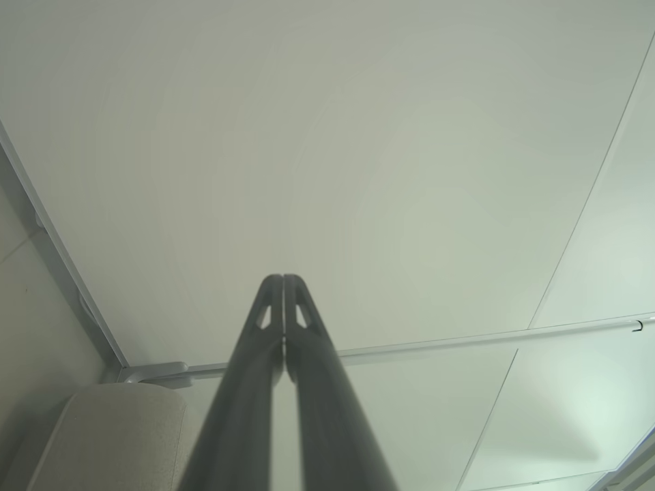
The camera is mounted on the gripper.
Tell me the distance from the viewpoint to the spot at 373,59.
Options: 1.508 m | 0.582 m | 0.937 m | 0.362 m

0.582 m

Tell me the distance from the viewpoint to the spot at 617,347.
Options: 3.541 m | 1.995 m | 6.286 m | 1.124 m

1.124 m

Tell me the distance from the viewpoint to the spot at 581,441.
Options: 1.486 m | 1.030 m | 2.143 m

1.486 m

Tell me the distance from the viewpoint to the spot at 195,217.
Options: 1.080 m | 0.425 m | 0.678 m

0.678 m

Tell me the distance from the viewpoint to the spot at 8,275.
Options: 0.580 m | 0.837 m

0.580 m

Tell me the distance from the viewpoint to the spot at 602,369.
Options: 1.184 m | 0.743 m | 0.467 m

1.184 m

